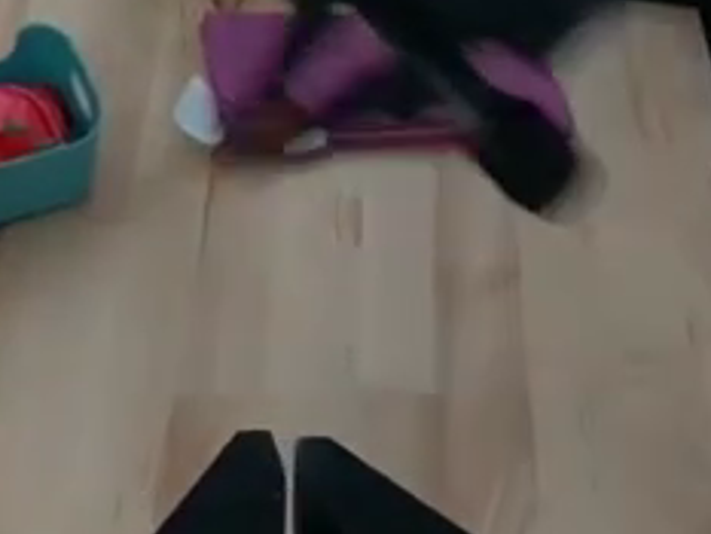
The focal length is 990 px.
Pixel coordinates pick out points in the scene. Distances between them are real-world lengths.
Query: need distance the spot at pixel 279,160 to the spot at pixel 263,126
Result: 0.9 inches
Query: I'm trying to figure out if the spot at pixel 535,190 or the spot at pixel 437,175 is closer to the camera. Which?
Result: the spot at pixel 535,190
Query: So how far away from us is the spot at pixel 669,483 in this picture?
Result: 20.7 inches
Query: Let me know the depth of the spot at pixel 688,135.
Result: 27.3 inches
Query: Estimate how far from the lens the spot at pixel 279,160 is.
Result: 24.0 inches
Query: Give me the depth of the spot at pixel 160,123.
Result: 24.0 inches
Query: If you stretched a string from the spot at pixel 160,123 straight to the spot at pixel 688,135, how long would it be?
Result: 13.6 inches
